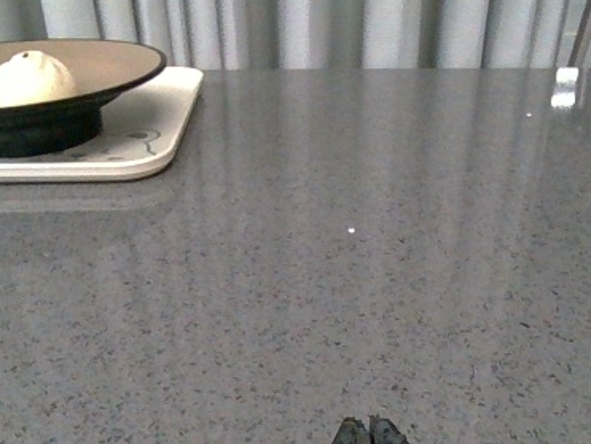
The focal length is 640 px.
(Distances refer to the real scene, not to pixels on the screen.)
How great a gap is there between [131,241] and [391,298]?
0.146 meters

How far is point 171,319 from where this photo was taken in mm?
277

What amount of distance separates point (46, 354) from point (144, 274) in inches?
2.76

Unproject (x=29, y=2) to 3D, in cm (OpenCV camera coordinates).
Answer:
(-28.3, -23.3, 70.3)

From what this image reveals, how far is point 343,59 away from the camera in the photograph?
747 millimetres

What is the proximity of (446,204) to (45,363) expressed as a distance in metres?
0.250

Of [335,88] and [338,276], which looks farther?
[335,88]

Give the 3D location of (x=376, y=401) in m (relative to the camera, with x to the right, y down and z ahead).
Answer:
(0.030, 0.066, 0.228)

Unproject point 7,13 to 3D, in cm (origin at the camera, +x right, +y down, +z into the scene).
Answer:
(-30.5, -21.9, 69.7)

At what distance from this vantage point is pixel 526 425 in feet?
0.711

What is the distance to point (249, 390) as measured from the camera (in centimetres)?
23.3

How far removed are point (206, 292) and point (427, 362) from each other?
0.109 m

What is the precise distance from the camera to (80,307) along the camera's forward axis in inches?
11.23

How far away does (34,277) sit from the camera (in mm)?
311

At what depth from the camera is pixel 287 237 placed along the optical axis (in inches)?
13.76

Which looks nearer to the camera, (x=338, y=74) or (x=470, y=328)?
(x=470, y=328)

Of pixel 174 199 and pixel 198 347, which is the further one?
pixel 174 199

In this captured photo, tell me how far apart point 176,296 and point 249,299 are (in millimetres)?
34

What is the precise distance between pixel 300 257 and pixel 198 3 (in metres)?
0.441

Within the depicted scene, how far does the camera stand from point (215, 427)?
0.707 ft

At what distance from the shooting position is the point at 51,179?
416 millimetres

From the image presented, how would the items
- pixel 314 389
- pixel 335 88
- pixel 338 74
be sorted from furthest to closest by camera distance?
pixel 338 74
pixel 335 88
pixel 314 389

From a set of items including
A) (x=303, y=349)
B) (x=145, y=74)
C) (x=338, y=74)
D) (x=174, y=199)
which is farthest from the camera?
(x=338, y=74)
